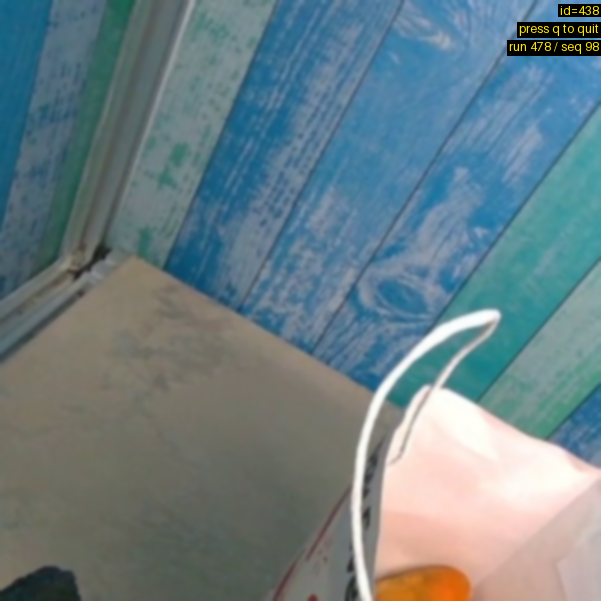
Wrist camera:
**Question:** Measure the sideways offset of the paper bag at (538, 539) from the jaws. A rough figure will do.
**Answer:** 92 mm right

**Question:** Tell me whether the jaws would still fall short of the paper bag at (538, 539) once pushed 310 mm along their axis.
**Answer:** nope

